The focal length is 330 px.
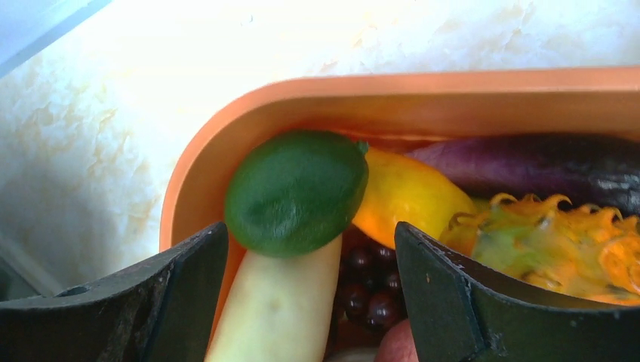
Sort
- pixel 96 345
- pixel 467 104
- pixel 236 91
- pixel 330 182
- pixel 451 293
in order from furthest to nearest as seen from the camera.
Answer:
pixel 236 91
pixel 330 182
pixel 467 104
pixel 451 293
pixel 96 345

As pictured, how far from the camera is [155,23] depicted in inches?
14.37

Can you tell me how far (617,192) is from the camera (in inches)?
5.57

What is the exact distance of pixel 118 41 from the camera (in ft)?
1.25

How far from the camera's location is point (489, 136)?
0.19 metres

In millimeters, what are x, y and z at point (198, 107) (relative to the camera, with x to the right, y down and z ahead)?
(-131, -82, 352)

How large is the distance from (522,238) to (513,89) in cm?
5.6

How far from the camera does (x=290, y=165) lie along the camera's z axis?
0.16 meters

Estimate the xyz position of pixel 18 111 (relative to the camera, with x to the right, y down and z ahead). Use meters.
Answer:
(-0.406, -0.096, 0.434)

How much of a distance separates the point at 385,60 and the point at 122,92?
30.5cm

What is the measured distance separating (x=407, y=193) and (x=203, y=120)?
0.825 ft

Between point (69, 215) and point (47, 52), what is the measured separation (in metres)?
0.21

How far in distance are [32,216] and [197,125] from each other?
11.29 inches

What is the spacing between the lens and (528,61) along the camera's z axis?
0.860 ft

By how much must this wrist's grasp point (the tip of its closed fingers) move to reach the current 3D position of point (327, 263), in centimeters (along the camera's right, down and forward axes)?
(0.8, 3.2, 6.4)

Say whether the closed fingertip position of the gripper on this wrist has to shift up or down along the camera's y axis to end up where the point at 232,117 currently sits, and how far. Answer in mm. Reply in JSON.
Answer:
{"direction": "up", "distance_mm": 51}

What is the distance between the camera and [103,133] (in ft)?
1.29

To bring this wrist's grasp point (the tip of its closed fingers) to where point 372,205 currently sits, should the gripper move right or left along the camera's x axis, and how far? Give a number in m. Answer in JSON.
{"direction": "right", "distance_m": 0.036}

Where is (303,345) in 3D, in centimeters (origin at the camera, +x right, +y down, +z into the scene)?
(-0.9, 9.2, 18.3)

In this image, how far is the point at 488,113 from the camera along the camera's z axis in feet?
0.48

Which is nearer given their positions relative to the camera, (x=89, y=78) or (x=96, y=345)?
(x=96, y=345)

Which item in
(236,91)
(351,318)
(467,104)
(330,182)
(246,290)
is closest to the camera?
(467,104)

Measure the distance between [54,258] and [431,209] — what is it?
484 mm

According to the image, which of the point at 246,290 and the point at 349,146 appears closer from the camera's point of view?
the point at 349,146

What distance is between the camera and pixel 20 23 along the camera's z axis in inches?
15.59

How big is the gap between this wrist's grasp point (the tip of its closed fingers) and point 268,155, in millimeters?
45

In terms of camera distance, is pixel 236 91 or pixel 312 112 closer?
pixel 312 112
